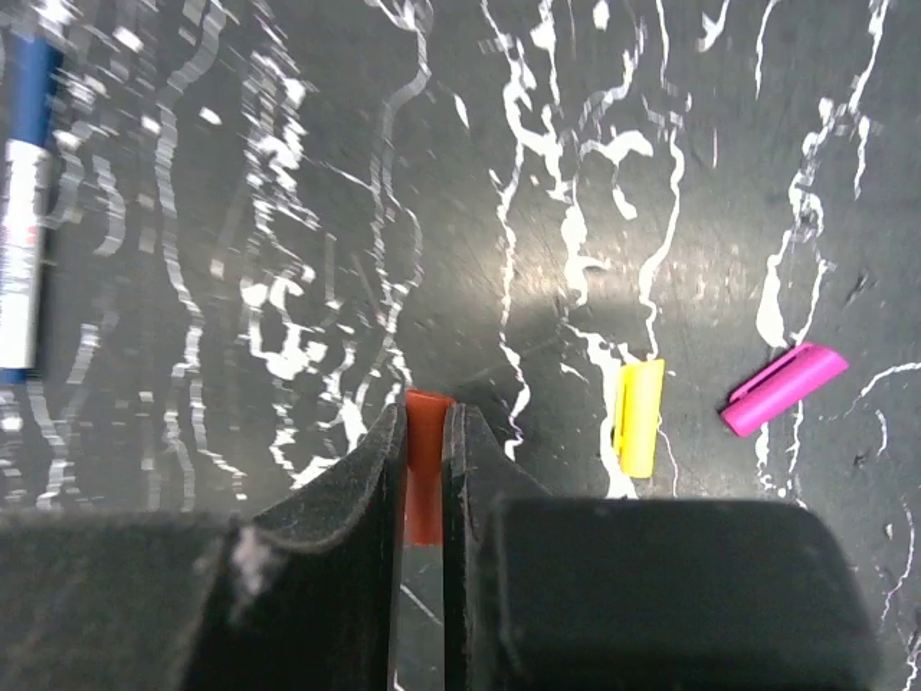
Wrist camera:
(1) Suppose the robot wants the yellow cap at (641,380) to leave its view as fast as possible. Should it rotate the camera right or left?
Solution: left
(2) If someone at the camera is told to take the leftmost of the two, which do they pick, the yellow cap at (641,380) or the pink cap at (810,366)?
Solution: the yellow cap
